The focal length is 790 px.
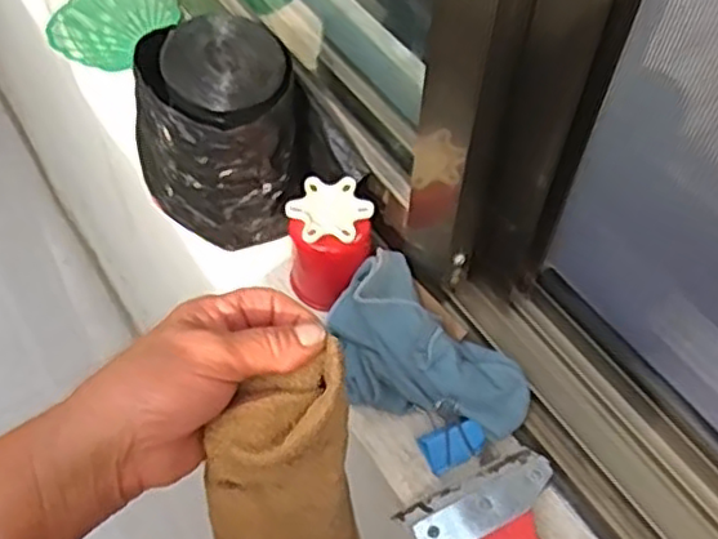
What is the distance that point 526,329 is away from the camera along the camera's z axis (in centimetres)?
53.7

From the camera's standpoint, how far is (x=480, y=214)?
490 millimetres

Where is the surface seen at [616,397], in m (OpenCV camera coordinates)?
(0.164, 0.082, 0.514)

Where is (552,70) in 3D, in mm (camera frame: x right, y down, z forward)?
(94, -97, 391)

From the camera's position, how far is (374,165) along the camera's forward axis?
0.539 meters

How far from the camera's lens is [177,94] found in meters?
0.502

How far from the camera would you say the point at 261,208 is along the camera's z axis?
0.570 m

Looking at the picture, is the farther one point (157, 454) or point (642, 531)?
point (642, 531)

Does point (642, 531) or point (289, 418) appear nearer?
point (289, 418)

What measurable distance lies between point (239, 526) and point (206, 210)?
0.838ft

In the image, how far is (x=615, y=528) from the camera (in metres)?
0.469

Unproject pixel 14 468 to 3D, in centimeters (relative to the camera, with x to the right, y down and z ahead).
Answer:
(-13.5, 7.8, 30.2)

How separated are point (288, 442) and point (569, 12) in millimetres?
232

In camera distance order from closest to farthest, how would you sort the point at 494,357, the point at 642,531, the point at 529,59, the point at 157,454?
the point at 157,454, the point at 529,59, the point at 642,531, the point at 494,357

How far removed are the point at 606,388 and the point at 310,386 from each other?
0.244 metres

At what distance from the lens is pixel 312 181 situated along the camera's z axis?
532 mm

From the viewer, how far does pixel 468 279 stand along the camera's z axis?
1.789ft

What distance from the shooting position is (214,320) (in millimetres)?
347

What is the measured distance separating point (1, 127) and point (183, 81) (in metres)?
1.528

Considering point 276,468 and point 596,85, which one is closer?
point 276,468

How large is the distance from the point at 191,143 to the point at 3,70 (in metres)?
1.343

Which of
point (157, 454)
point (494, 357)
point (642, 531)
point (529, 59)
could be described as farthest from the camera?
point (494, 357)

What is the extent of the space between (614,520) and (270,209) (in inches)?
11.98
